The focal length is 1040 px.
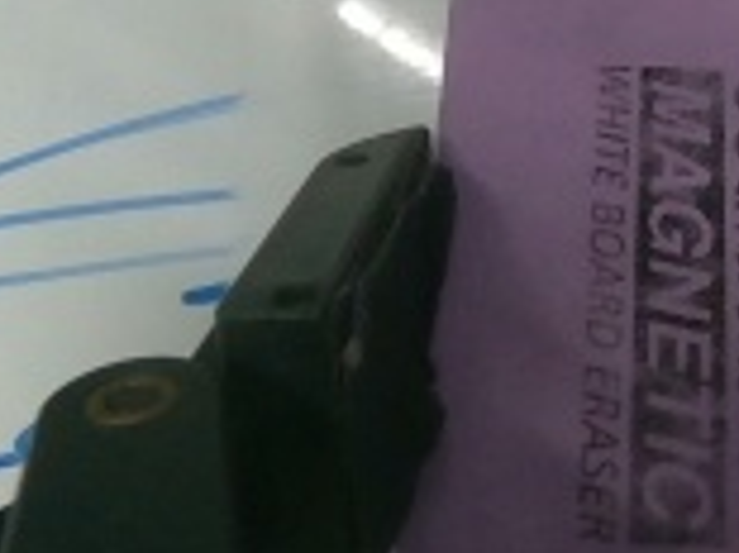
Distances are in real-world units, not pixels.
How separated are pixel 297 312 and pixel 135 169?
0.074 metres

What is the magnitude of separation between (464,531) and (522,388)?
1.2 centimetres

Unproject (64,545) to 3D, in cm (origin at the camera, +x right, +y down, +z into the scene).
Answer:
(-1.5, 1.4, 5.9)

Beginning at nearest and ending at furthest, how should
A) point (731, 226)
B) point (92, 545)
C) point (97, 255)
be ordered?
point (92, 545)
point (731, 226)
point (97, 255)

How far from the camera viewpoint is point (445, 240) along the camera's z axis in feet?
0.288

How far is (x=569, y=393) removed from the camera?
3.25 inches

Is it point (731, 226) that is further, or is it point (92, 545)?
point (731, 226)

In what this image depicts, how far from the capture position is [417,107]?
0.442ft

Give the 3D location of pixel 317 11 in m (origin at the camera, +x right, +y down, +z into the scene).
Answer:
(-0.007, -0.036, 0.140)

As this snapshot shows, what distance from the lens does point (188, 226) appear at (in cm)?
13.4

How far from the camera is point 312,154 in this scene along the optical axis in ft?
0.441

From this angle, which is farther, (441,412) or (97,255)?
(97,255)

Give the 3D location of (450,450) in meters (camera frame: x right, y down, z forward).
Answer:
(0.007, 0.014, 0.084)

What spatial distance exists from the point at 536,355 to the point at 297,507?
0.022 metres

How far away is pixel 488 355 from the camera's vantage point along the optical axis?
85 mm

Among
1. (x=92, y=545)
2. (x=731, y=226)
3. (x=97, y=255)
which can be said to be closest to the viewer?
(x=92, y=545)

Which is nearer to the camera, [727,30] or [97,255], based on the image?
[727,30]

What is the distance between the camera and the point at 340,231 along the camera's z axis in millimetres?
78

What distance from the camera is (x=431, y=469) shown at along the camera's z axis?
0.276 ft

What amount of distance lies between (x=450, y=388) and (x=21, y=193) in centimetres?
7.4

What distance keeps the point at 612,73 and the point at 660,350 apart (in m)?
0.025

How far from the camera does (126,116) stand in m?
0.139

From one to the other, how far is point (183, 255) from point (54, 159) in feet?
0.070
